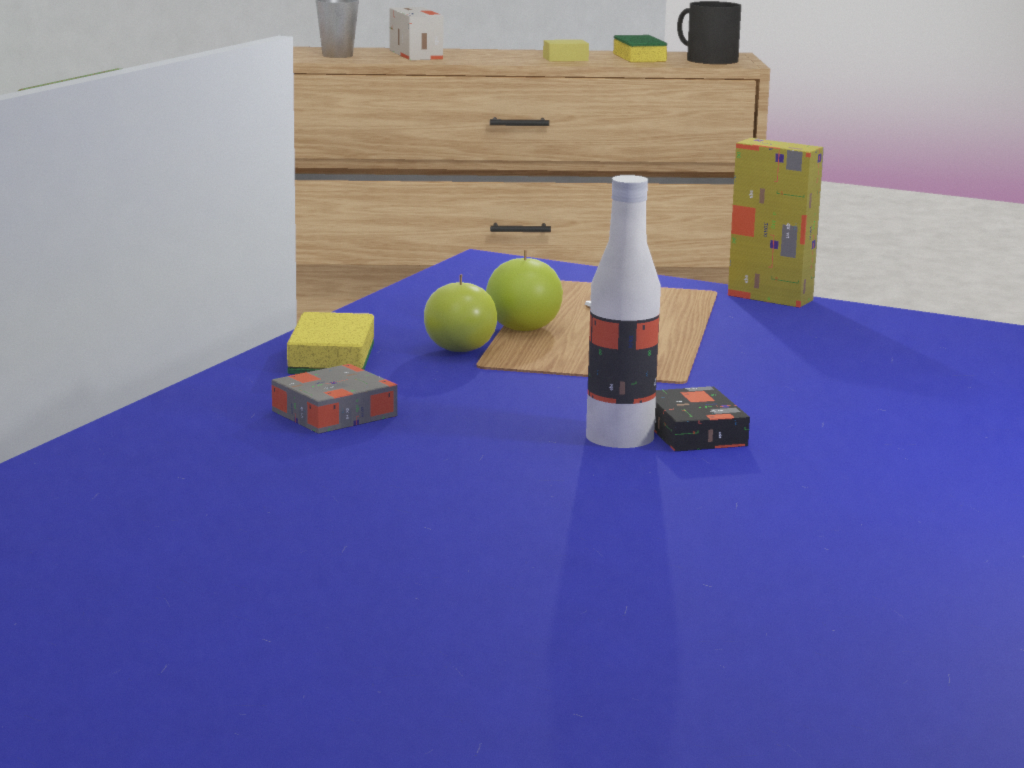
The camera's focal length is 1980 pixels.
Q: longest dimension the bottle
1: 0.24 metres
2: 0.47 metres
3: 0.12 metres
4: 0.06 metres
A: 1
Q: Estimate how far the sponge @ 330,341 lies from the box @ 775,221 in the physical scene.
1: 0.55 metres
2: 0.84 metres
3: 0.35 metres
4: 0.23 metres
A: 1
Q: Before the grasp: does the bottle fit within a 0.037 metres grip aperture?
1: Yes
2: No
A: 2
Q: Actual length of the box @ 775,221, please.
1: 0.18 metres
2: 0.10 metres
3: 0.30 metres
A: 1
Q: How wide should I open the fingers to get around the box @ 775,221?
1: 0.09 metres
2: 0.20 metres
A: 1
